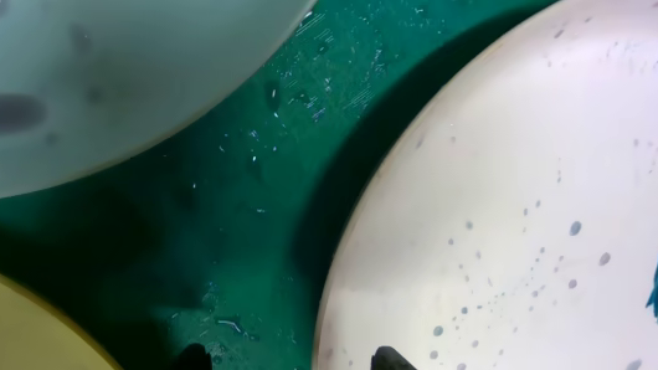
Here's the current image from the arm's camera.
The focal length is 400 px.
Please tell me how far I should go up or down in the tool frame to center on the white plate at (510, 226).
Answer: up: 2 centimetres
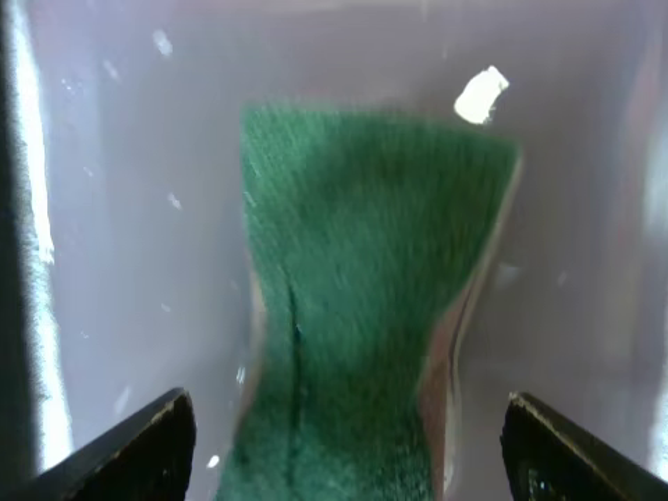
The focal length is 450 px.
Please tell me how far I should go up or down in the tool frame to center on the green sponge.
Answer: up: 4 centimetres
